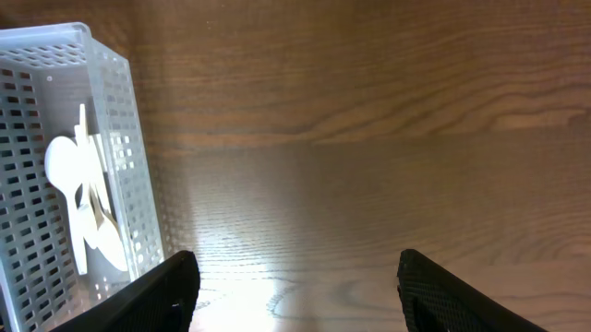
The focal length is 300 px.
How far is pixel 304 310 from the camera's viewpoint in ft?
1.287

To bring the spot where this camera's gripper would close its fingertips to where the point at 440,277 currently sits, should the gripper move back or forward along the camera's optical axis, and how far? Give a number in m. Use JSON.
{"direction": "back", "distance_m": 0.023}

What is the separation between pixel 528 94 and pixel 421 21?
6.44 inches

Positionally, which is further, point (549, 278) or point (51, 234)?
point (549, 278)

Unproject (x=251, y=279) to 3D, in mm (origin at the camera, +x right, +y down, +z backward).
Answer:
(-53, 148, -383)

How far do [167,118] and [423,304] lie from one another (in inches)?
13.38

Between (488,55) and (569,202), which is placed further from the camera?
(569,202)

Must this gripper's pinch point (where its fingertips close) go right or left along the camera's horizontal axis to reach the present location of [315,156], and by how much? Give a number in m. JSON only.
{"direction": "right", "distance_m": 0.028}

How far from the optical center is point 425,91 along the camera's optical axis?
361mm

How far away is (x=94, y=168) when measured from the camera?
0.347 metres

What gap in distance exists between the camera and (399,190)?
0.376 metres

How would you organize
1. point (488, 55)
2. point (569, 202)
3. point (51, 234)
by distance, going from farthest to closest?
point (569, 202)
point (488, 55)
point (51, 234)

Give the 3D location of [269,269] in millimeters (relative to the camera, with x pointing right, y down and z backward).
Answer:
(-30, 135, -383)

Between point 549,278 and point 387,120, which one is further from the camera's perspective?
point 549,278

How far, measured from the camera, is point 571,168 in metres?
0.383

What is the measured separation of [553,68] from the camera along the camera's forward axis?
0.365 metres

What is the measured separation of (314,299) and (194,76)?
1.039 feet

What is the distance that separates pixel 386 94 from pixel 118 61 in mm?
302

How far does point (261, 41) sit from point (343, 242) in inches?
10.39

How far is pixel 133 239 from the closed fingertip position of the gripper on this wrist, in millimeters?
255

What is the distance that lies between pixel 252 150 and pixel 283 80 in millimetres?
91

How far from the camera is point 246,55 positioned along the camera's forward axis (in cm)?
34.6

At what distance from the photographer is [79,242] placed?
35.3 cm

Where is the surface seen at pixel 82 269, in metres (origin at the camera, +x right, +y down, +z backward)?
(-0.255, 0.128, -0.360)

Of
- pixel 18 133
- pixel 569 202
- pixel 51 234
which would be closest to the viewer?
pixel 18 133

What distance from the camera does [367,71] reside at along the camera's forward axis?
13.97 inches

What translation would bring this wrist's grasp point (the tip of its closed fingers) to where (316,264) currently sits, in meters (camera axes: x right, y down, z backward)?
(0.030, 0.093, -0.290)
